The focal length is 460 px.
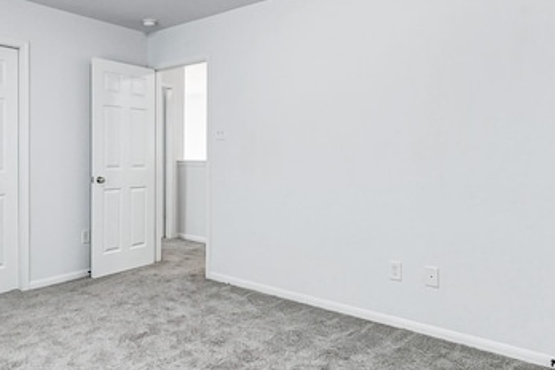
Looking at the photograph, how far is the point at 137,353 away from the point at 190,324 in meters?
0.53

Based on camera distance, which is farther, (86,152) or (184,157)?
(184,157)

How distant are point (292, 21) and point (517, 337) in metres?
2.51

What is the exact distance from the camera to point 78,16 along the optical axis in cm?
384

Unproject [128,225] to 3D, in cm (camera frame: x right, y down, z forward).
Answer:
(-146, 39, 429)

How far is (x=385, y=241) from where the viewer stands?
128 inches

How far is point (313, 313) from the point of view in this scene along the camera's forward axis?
3400 millimetres

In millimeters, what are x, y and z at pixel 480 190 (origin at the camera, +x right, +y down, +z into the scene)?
(1146, 24, 2919)

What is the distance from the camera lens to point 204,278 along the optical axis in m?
4.15

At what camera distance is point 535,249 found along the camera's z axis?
9.14 feet

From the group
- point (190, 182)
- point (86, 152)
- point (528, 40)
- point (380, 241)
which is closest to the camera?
point (528, 40)

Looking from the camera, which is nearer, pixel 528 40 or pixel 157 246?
pixel 528 40

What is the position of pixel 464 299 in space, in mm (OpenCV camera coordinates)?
(1075, 669, 3001)

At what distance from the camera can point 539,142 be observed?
2.74 metres

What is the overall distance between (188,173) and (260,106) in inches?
105

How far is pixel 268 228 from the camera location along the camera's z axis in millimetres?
3807

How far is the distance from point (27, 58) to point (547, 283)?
385 cm

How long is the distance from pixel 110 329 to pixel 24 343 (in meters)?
0.52

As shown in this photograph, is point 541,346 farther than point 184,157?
No

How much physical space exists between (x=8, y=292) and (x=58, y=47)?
2.12 metres

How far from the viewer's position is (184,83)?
6213 millimetres

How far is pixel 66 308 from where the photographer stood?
3181 millimetres

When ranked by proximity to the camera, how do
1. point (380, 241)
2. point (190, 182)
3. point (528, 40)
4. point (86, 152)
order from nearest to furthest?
point (528, 40)
point (380, 241)
point (86, 152)
point (190, 182)
